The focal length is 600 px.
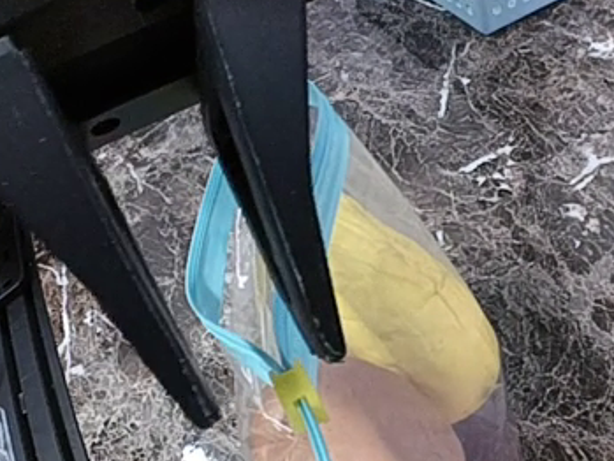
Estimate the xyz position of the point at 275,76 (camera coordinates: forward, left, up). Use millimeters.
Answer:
(100, 5, 26)

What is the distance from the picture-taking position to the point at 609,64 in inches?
15.39

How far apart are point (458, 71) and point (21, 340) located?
1.280ft

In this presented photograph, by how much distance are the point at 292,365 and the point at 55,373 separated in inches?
12.68

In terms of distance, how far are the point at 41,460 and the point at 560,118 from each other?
0.415m

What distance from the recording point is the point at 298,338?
13.8 centimetres

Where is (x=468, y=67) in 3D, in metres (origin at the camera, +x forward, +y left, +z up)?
(0.434, -0.120, 0.124)

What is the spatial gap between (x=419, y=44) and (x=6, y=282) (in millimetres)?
391

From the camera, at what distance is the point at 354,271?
0.572 ft

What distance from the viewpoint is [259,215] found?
10.5 cm

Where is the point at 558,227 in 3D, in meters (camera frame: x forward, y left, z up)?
(0.328, -0.145, 0.003)

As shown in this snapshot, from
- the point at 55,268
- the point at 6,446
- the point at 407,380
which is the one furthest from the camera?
the point at 55,268

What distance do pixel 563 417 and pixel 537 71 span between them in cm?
25.8

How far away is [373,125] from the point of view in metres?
0.430

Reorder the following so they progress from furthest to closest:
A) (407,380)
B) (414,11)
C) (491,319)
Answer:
(414,11)
(491,319)
(407,380)

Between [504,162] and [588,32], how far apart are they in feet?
0.500

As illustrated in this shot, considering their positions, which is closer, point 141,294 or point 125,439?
point 141,294

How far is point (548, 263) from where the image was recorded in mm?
317

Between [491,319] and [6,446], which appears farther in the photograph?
[6,446]

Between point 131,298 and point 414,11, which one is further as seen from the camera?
point 414,11

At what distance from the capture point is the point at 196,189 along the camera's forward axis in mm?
454

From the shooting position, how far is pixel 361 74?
469 mm

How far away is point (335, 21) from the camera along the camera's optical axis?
530mm
